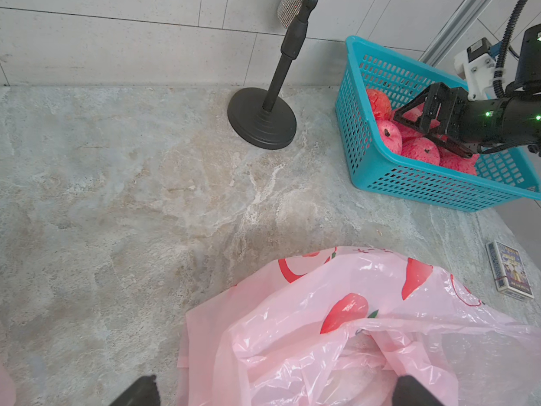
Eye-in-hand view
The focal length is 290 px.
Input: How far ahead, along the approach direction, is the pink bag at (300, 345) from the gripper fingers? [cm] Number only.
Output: 9.6
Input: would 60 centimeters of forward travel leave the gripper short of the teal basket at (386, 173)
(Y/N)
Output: N
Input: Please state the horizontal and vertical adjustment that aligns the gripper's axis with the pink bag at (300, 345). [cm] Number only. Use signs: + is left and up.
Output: -1.5, -9.5
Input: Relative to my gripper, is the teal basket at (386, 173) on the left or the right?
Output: right
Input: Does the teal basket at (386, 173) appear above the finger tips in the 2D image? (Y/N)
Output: Y
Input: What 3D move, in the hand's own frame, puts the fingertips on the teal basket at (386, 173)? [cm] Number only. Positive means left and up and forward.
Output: -15.3, -4.8, 33.6
